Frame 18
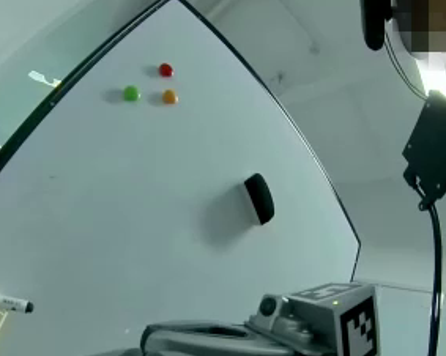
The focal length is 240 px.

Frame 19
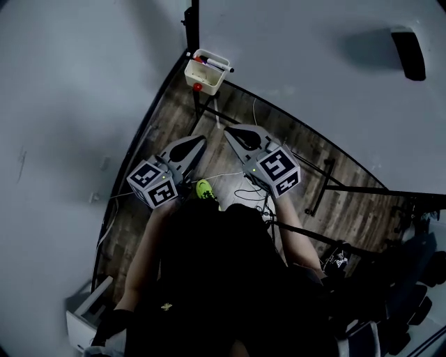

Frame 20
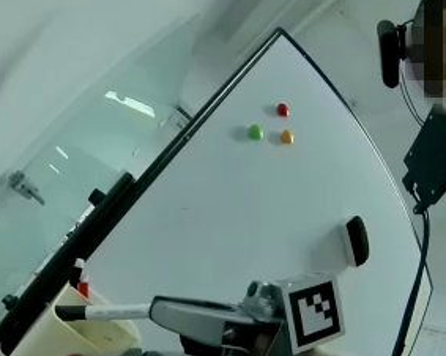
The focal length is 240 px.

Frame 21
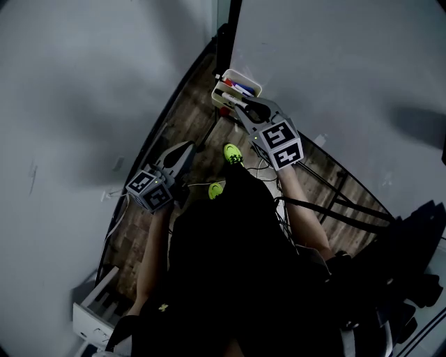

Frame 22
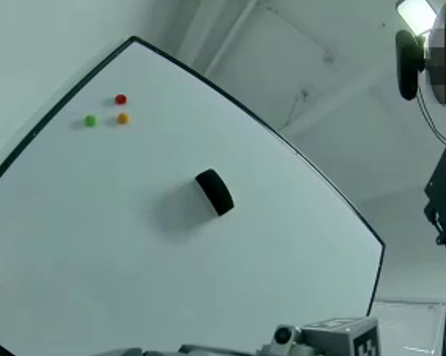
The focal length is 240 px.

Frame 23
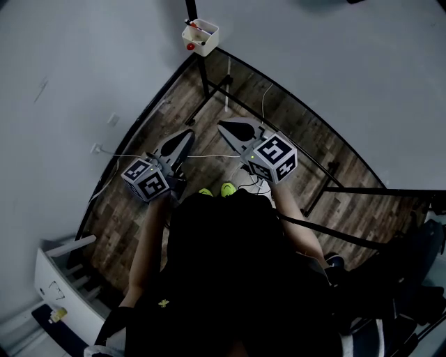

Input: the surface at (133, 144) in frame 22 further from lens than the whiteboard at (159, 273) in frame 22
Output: Yes
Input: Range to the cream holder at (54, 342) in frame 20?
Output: 15.3 centimetres
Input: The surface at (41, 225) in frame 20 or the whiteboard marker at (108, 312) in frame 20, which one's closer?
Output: The whiteboard marker at (108, 312) in frame 20
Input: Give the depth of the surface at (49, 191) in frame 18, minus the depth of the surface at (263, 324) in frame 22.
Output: -27.0 centimetres
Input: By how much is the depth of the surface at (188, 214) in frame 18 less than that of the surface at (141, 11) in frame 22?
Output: 115.0 centimetres
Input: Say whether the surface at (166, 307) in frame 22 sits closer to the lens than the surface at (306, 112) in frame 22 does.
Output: Yes
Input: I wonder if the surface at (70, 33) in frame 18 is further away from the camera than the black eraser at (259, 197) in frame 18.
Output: Yes
